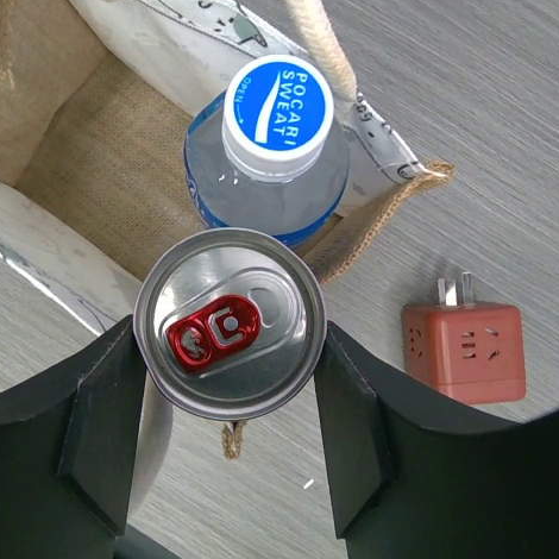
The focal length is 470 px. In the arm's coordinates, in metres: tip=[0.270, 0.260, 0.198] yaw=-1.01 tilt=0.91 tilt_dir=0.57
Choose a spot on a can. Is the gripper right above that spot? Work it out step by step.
Can: at (230, 315)
Where the gripper would land: (232, 329)
Gap right in the image ≈ 0.000 m
Gap up in the image ≈ 0.006 m
Image right, in the arm's axes = (cos(yaw), sin(yaw)) = (cos(-1.01), sin(-1.01)) = (0.532, -0.847)
Image up, in the arm's axes = (-sin(yaw), cos(yaw)) = (0.847, 0.532)
Move = gap right · image right + gap up · image up = 0.000 · (0.532, -0.847) + 0.006 · (0.847, 0.532) = (0.005, 0.003) m
Goal = tip + move = (0.270, 0.260) + (0.005, 0.003) = (0.275, 0.263) m
Distance to move = √(0.005² + 0.003²) = 0.006 m
Lined up (within 0.02 m)? 0.006 < 0.02, so yes
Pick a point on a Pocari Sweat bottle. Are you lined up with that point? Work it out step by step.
Pocari Sweat bottle: at (267, 155)
Where the gripper would land: (232, 329)
Gap right in the image ≈ 0.010 m
Gap up in the image ≈ 0.047 m
Image right, in the arm's axes = (cos(yaw), sin(yaw)) = (cos(-1.01), sin(-1.01)) = (0.532, -0.847)
Image up, in the arm's axes = (-sin(yaw), cos(yaw)) = (0.847, 0.532)
Move = gap right · image right + gap up · image up = 0.010 · (0.532, -0.847) + 0.047 · (0.847, 0.532) = (0.045, 0.017) m
Goal = tip + move = (0.270, 0.260) + (0.045, 0.017) = (0.315, 0.277) m
Distance to move = √(0.045² + 0.017²) = 0.048 m
Lined up (within 0.02 m)? 0.048 ≥ 0.02, so no
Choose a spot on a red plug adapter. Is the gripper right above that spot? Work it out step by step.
Red plug adapter: at (465, 350)
Where the gripper would land: (232, 329)
Gap right in the image ≈ 0.131 m
Gap up in the image ≈ -0.022 m
Image right, in the arm's axes = (cos(yaw), sin(yaw)) = (cos(-1.01), sin(-1.01)) = (0.532, -0.847)
Image up, in the arm's axes = (-sin(yaw), cos(yaw)) = (0.847, 0.532)
Move = gap right · image right + gap up · image up = 0.131 · (0.532, -0.847) + (-0.022) · (0.847, 0.532) = (0.051, -0.123) m
Goal = tip + move = (0.270, 0.260) + (0.051, -0.123) = (0.321, 0.137) m
Distance to move = √(0.051² + (-0.123)²) = 0.133 m
Lined up (within 0.02 m)? 0.133 ≥ 0.02, so no
